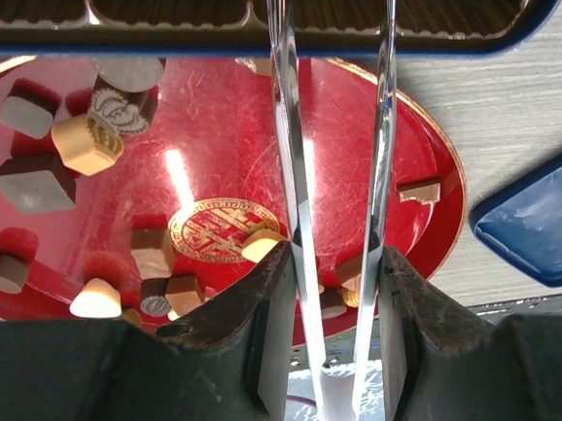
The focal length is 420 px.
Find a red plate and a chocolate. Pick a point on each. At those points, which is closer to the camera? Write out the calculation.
Red plate: at (202, 157), depth: about 22.2 cm
Chocolate: at (33, 180), depth: about 19.2 cm
Compare the depths: 19.2 < 22.2
Closer to the camera: chocolate
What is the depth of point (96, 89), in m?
0.17
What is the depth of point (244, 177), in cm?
23.9
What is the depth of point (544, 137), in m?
0.26
